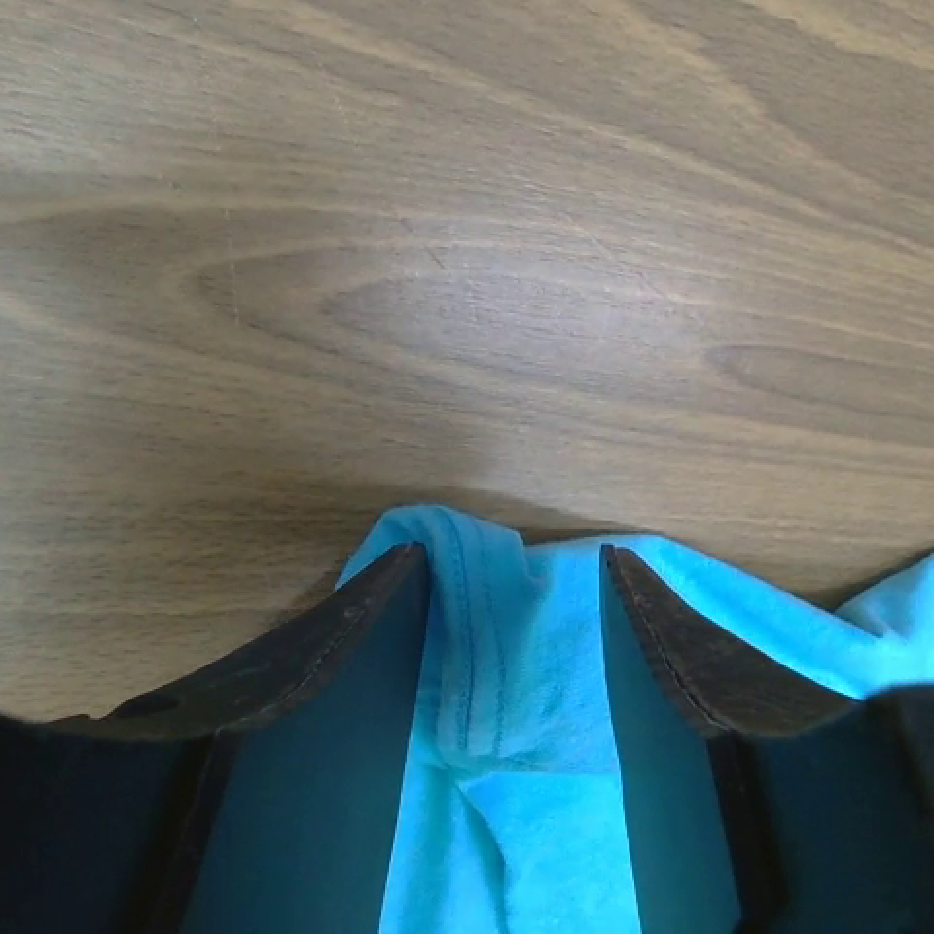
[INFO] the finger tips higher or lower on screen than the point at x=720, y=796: Higher.
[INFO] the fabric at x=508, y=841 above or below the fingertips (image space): Below.
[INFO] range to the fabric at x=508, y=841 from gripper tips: 0.088 metres.
